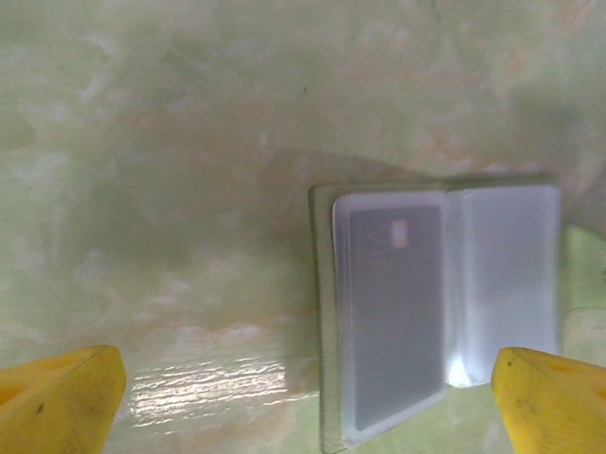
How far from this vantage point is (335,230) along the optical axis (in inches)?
5.97

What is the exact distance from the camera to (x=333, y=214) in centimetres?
15.2

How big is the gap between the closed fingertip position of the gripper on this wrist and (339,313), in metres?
0.058

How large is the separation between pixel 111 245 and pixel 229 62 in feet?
0.284

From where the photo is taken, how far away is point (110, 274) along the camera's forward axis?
0.142m

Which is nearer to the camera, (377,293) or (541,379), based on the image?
(541,379)

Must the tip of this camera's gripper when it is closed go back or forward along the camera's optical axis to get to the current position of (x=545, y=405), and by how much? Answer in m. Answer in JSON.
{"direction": "back", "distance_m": 0.020}

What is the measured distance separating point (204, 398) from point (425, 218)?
12.2cm

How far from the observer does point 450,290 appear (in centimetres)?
17.7

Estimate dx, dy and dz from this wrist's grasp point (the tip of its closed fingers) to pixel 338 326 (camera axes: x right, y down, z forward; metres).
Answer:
(0.013, 0.011, 0.056)

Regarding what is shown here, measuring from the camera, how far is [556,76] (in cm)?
20.3

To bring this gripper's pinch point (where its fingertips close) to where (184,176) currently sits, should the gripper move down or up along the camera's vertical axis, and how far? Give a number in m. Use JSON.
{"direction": "up", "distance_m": 0.050}

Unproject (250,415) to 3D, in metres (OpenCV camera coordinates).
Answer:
(-0.023, 0.083, 0.162)

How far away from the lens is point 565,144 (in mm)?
208

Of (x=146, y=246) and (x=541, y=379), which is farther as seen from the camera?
(x=146, y=246)

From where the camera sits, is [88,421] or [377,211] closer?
[88,421]

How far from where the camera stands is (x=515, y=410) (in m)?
0.085

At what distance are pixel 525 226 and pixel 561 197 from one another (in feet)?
0.133

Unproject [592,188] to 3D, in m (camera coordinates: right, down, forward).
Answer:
(0.169, -0.022, 0.216)

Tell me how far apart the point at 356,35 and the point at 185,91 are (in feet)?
0.265

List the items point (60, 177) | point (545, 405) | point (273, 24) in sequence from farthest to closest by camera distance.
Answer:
point (273, 24), point (60, 177), point (545, 405)

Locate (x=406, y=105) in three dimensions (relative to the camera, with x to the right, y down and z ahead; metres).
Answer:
(0.049, -0.058, 0.177)

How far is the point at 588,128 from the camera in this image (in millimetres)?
213

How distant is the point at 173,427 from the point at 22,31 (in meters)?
0.160

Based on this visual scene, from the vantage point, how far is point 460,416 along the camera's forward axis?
195 millimetres

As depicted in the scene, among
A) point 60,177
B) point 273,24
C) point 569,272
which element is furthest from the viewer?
point 569,272
